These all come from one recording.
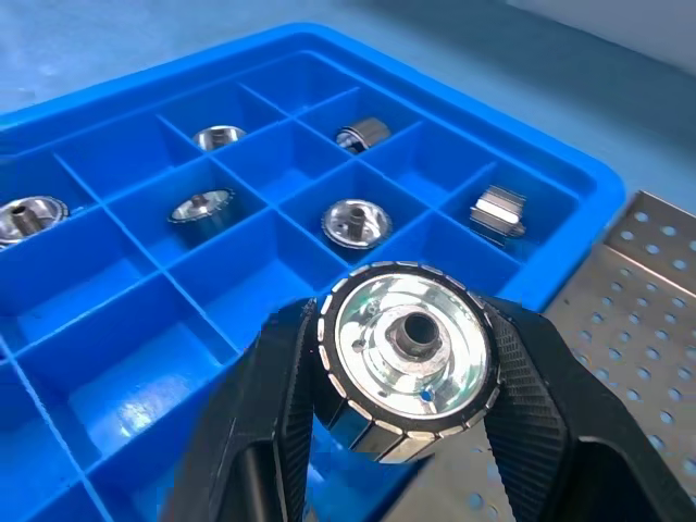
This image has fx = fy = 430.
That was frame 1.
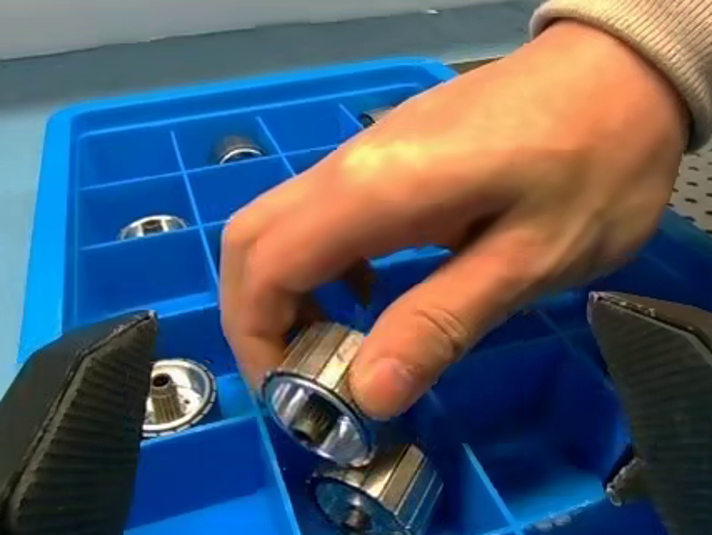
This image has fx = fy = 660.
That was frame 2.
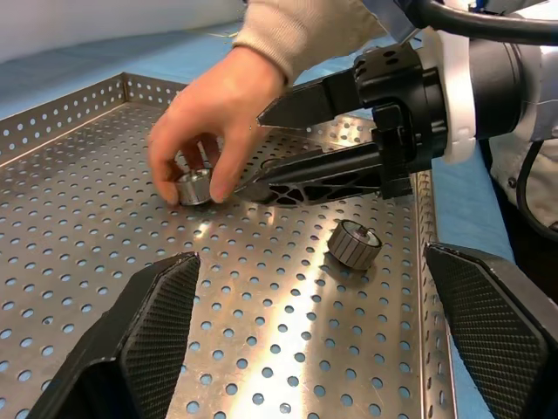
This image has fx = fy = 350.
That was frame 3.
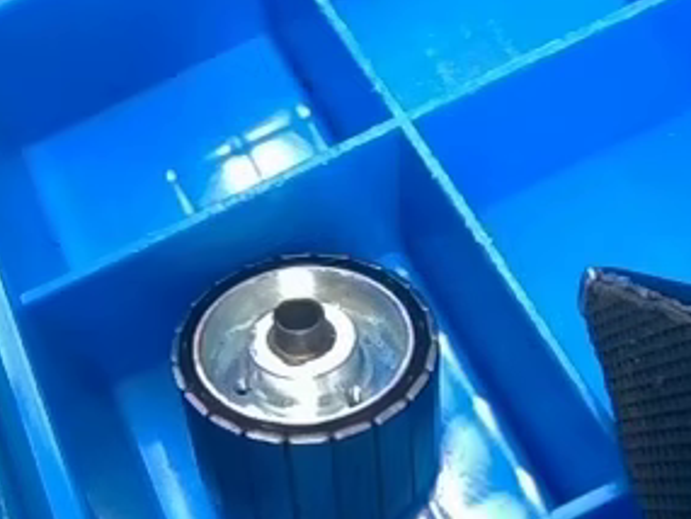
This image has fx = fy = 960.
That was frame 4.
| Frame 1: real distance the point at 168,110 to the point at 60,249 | 0.098 metres |
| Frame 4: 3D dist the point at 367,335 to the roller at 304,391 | 0.010 metres |
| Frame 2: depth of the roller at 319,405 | 0.179 metres |
